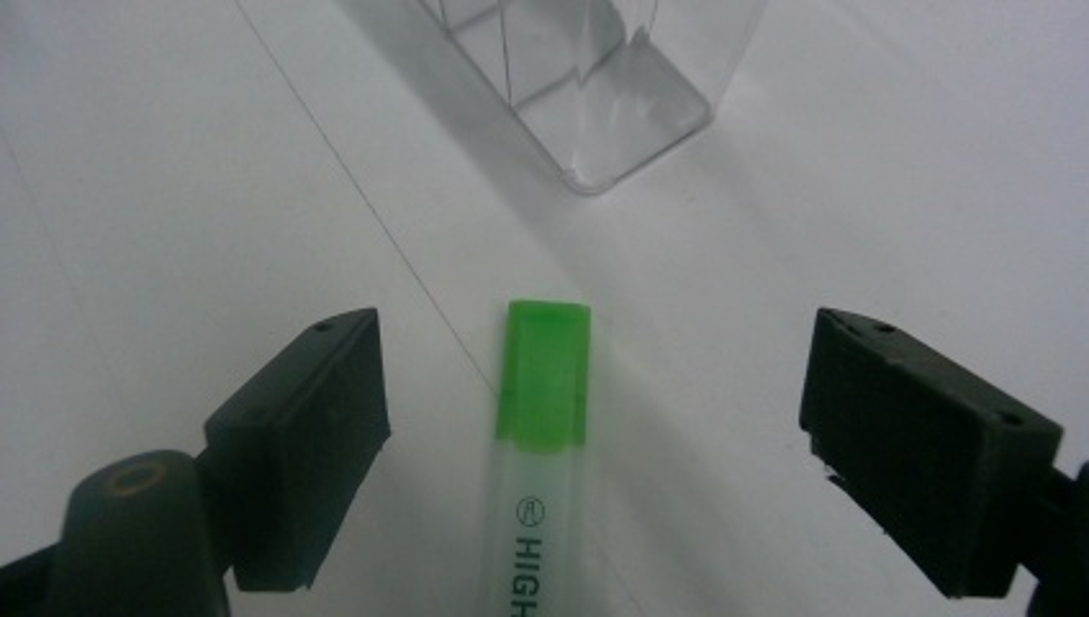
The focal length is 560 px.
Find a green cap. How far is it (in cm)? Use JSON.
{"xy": [545, 361], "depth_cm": 15.1}
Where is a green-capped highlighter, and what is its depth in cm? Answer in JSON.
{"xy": [527, 582], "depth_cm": 13.4}
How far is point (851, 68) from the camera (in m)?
0.20
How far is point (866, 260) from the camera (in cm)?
17.6
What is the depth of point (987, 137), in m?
0.19
